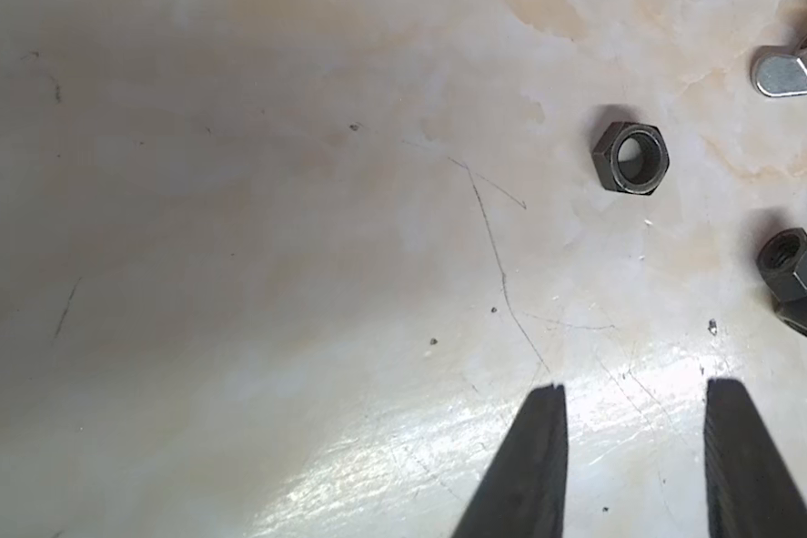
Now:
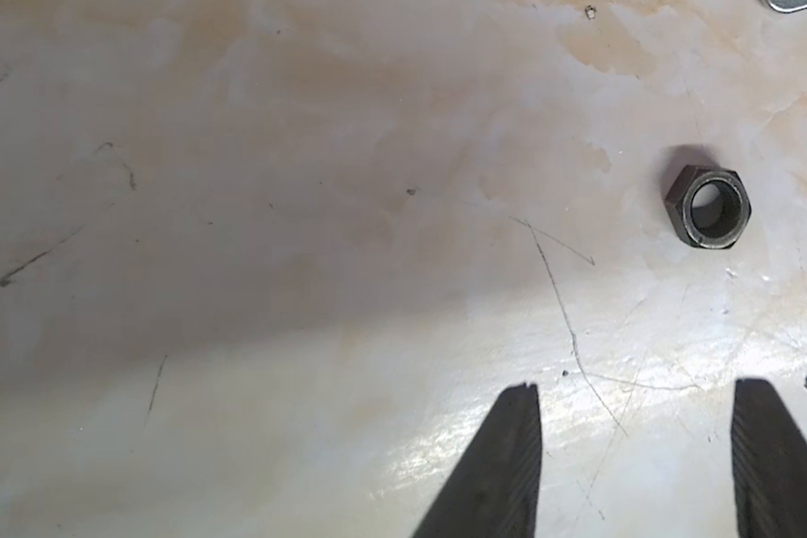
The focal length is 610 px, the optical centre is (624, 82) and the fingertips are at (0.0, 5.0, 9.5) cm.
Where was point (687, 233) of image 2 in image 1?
[612, 179]
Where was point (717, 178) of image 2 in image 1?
[640, 131]
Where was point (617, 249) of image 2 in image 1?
[547, 196]
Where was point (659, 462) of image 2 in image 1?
[577, 397]
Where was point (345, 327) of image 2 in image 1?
[276, 256]
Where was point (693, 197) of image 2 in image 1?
[619, 148]
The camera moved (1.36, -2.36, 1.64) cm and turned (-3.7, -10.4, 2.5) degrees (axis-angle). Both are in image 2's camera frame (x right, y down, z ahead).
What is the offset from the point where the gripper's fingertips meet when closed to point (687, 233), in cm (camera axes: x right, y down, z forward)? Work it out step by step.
In image 1: (612, 179)
Lens distortion: small
Without the rotation = (612, 179) rotated by (3.7, 10.4, -2.5) degrees = (727, 138)
Disparity in y = 138 - 233 = -95 px
Pixels from centre = 138 - 82 = 56 px
Depth = (focal length * move down - pixels from centre * move ahead) / disparity = (610 * (-2.36) - 56 * 1.64) / (-95) = (-1439.6 - 91.84) / (-95) = -1531.44 / (-95) = 16.1 cm
Right of the camera ≈ 1.7 cm
Down from the camera ≈ 3.7 cm
From the fingertips = (right, down, depth) - fingertips = (1.7, 3.7, 16.1) - (0.0, 5.0, 9.5) = (1.7, -1.3, 6.6) cm
Is that point where the fingertips would close? no
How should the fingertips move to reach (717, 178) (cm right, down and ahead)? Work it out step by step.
In image 1: (640, 131)
Lens distortion: small
Without the rotation = (640, 131) rotated by (3.7, 10.4, -2.5) degrees = (754, 89)
Disparity in y = 89 - 178 = -89 px
Pixels from centre = 89 - 82 = 7 px
Depth = (focal length * move down - pixels from centre * move ahead) / disparity = (610 * (-2.36) - 7 * 1.64) / (-89) = (-1439.6 - 11.48) / (-89) = -1451.08 / (-89) = 16.3 cm
Right of the camera ≈ 2.5 cm
Down from the camera ≈ 2.4 cm
From the fingertips = (right, down, depth) - fingertips = (2.5, 2.4, 16.3) - (0.0, 5.0, 9.5) = (2.5, -2.6, 6.8) cm
Is that point where the fingertips would close? no
